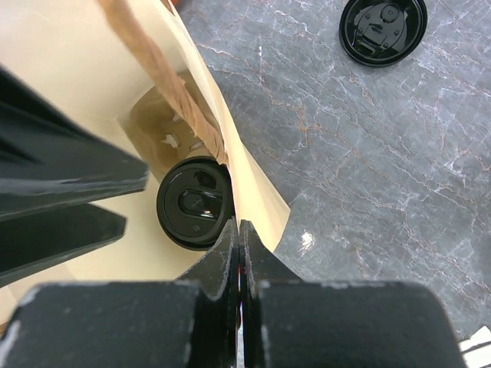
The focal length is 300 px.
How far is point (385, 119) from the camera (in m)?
0.36
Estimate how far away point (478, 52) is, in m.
0.34
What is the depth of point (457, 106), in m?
0.35
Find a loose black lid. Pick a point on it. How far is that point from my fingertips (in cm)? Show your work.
Where the fingertips would meet: at (240, 226), depth ≈ 14.9 cm
Loose black lid: at (383, 30), depth ≈ 34.5 cm
Ahead = object depth − fingertip depth = 34.5 − 14.9 = 19.6 cm
Right of the fingertips ≈ 16.3 cm
Down from the fingertips ≈ -20.0 cm
Distance = √(ahead² + right² + down²) = √(19.6² + 16.3² + (-20.0)²) = 32.4 cm
